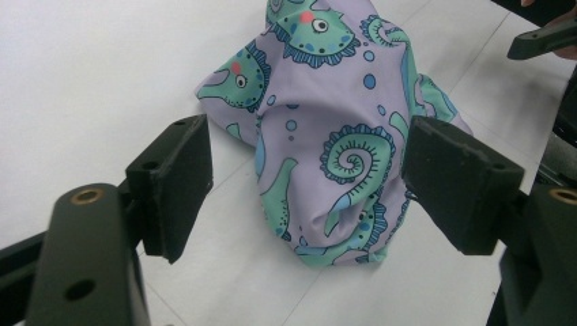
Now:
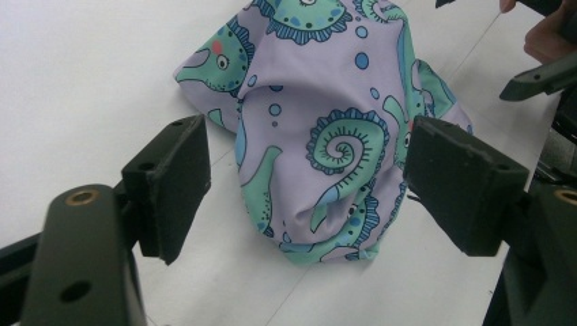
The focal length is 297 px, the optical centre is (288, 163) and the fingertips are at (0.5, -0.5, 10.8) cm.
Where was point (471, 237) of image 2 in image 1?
[468, 236]
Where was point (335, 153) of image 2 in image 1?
[346, 164]
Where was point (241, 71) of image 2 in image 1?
[258, 89]
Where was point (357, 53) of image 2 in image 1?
[365, 75]
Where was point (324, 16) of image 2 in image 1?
[335, 43]
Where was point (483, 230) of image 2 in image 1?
[480, 229]
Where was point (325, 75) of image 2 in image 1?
[337, 95]
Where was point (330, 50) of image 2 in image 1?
[341, 73]
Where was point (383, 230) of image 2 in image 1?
[390, 234]
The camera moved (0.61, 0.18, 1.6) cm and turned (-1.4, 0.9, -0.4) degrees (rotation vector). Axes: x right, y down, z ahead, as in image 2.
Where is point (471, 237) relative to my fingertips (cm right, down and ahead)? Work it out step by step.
Same point in image 1: (468, 236)
Lens distortion: small
Corrected for the turn = (468, 236) rotated by (1.4, -0.9, 0.4) degrees = (460, 229)
Disparity in x = 460 − 471 = -11 px
Pixels from centre = 460 − 288 = 172 px
Depth = (focal length × move right − pixels from centre × move ahead) / disparity = (297 × 0.61 − 172 × 1.6) / (-11) = (181.17 − 275.2) / (-11) = -94.03 / (-11) = 8.5 cm
Right of the camera = (x − centre x) × depth / focal length = (471 − 288) × 8.5 / 297 = 5.2 cm
Down from the camera = (y − centre y) × depth / focal length = (237 − 163) × 8.5 / 297 = 2.1 cm
From the fingertips = (right, down, depth) − fingertips = (5.2, 2.1, 8.5) − (0.5, -0.5, 10.8) = (4.7, 2.6, -2.3) cm
Is that point where the fingertips would close? no
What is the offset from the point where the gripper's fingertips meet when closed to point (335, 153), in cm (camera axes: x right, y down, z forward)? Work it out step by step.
Same point in image 1: (346, 164)
Lens distortion: small
Corrected for the turn = (346, 164) rotated by (1.4, -0.9, 0.4) degrees = (341, 157)
Disparity in x = 341 − 335 = 6 px, too small to triangulate
Depth ≈ 14.7 cm
Right of the camera = (x − centre x) × depth / focal length = (335 − 288) × 14.7 / 297 = 2.3 cm
Down from the camera = (y − centre y) × depth / focal length = (153 − 163) × 14.7 / 297 = -0.5 cm
From the fingertips = (right, down, depth) − fingertips = (2.3, -0.5, 14.7) − (0.5, -0.5, 10.8) = (1.8, 0.0, 3.9) cm
Is that point where the fingertips would close? no
